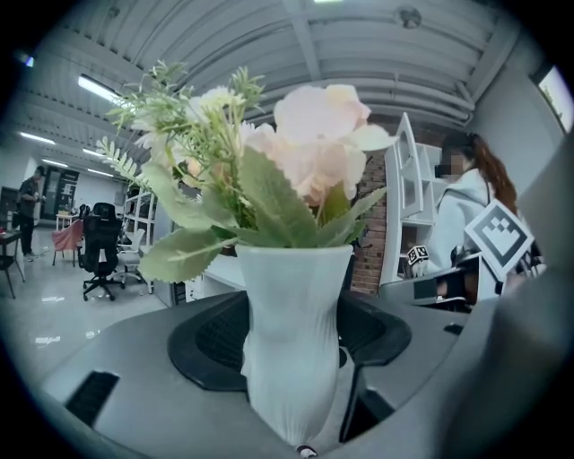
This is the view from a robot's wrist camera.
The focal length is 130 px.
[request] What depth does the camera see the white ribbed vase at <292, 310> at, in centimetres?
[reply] Depth: 6.3 cm.
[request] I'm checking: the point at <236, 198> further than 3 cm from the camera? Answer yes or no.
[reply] Yes
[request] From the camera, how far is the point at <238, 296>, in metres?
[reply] 0.072 m, roughly.
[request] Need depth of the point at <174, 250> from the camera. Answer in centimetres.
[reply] It's about 6.3 cm away.
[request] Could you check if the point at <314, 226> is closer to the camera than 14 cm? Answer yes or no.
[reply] Yes
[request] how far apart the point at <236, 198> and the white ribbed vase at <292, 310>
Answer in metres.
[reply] The distance is about 0.066 m.
